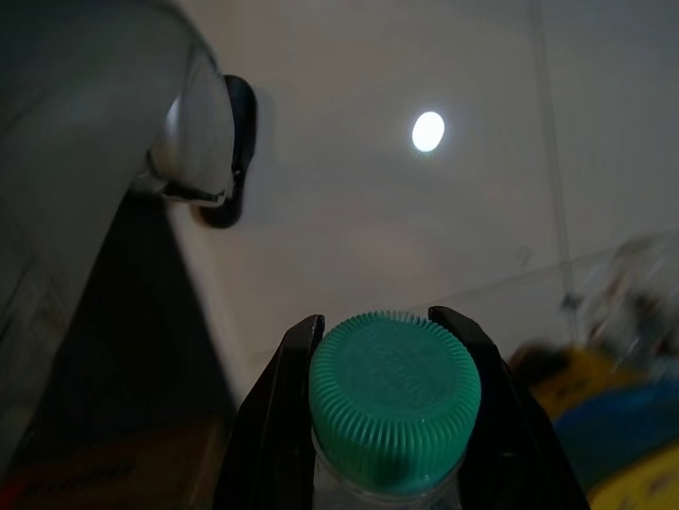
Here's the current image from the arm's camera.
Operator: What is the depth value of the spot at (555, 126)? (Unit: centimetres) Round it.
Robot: 63
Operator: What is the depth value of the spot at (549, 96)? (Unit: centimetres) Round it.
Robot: 62
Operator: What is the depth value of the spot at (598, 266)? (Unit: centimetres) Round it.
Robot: 68
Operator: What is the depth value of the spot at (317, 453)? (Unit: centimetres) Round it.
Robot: 7
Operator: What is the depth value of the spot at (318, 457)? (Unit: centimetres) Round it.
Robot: 7
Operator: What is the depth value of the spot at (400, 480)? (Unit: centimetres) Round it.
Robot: 6
